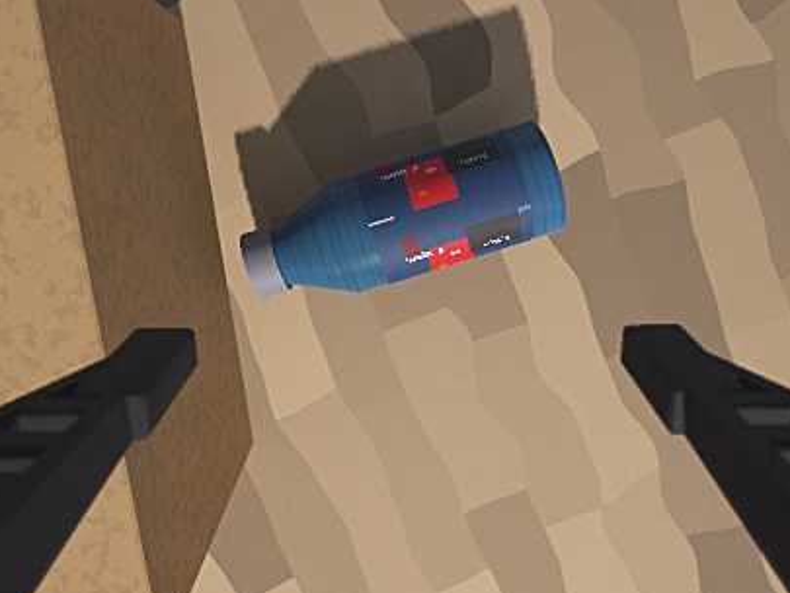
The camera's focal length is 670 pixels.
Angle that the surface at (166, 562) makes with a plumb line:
0 deg
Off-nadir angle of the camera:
12 deg
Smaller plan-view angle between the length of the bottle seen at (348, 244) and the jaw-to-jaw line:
17 deg
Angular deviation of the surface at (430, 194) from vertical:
69 deg
